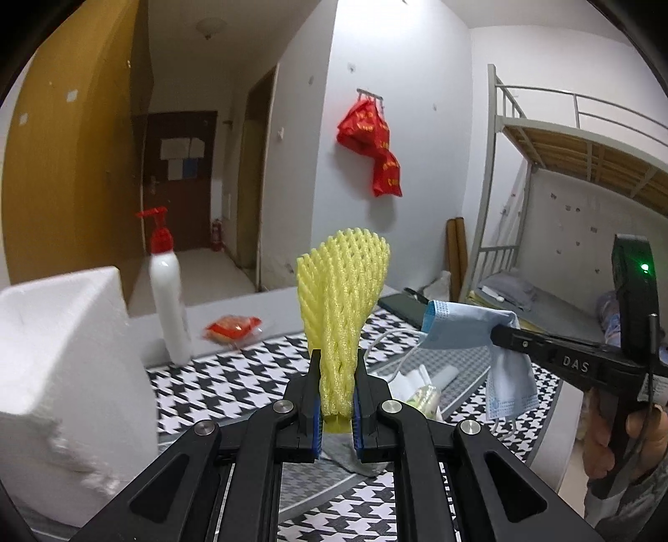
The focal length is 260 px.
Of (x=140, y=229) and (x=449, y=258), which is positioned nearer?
(x=449, y=258)

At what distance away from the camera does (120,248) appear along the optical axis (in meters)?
1.591

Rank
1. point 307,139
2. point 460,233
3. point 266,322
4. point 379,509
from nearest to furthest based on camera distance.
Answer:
point 379,509
point 266,322
point 307,139
point 460,233

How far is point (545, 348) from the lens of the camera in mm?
133

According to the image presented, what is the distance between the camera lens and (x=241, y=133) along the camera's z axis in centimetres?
231.0

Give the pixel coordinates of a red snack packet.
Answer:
(232, 327)

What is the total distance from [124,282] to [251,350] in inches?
84.73

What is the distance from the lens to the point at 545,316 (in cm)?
114.3

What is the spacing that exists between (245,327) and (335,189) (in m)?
1.180

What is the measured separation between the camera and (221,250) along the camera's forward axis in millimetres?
3360

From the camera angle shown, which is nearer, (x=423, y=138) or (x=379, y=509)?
(x=379, y=509)

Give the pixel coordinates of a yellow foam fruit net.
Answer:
(340, 300)

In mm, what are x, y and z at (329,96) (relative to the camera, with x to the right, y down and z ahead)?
(-34, -1038, 1095)

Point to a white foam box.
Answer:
(63, 359)

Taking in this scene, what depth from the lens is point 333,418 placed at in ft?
0.285

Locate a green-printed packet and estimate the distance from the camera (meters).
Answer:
[424,398], 0.236 meters

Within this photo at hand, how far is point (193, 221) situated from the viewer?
125.56 inches

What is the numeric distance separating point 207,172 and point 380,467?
3.840 metres

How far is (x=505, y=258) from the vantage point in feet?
5.660

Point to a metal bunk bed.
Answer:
[579, 146]

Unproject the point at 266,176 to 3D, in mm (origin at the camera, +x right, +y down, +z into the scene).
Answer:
(-539, -887, 1809)

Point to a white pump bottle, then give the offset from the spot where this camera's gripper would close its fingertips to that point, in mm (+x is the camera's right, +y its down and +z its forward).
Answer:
(169,300), offset (-192, -22, 123)

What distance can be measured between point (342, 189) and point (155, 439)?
1416 mm
